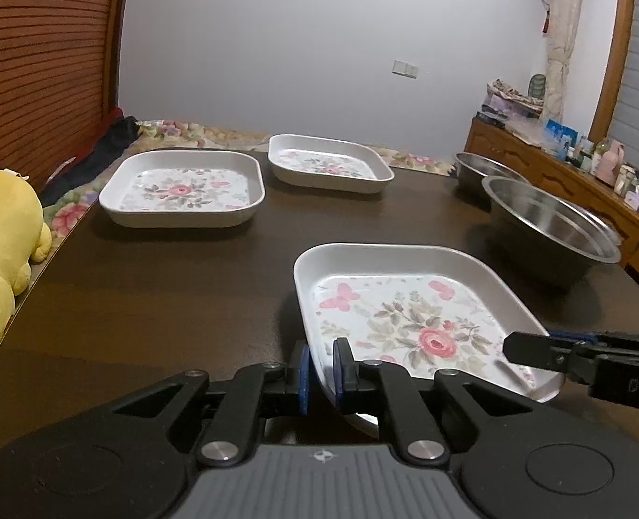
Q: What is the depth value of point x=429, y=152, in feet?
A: approx. 7.6 ft
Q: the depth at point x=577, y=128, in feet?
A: approx. 5.4 ft
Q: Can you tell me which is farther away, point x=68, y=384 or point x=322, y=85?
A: point x=322, y=85
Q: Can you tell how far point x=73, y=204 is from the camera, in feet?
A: approx. 2.1 ft
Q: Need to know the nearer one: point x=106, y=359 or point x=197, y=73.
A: point x=106, y=359
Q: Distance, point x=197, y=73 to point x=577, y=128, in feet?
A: approx. 7.8 ft
